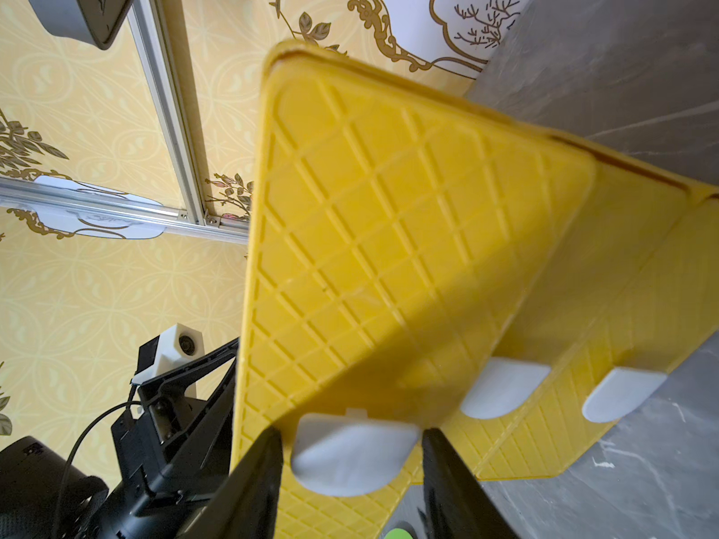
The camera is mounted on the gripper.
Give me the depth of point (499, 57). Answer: About 35.2 centimeters.
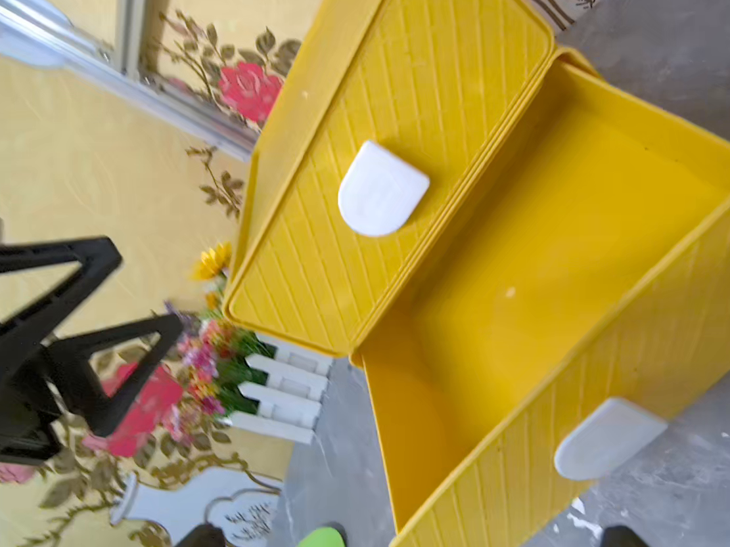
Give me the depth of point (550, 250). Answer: About 24.1 centimeters.
